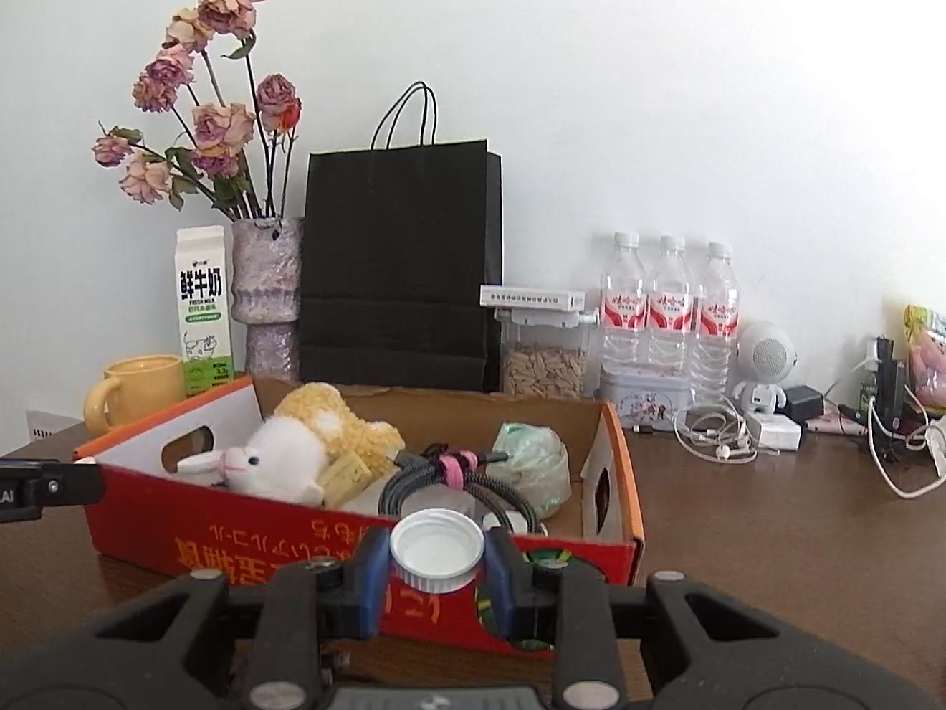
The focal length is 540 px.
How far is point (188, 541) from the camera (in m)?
0.266
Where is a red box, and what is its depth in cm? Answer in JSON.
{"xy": [158, 522], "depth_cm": 26.8}
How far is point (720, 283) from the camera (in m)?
0.604
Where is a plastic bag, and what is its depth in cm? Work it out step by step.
Pixel: (537, 470)
Endpoints: (498, 433), (570, 495)
Span in pixels = √((570 − 498)² + (495 − 433)²) = 95 px
Physical span ≈ 6.8 cm
Depth = focal length × physical span / span in pixels = 540 × 6.8 / 95 = 38.7 cm
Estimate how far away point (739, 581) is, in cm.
29.0
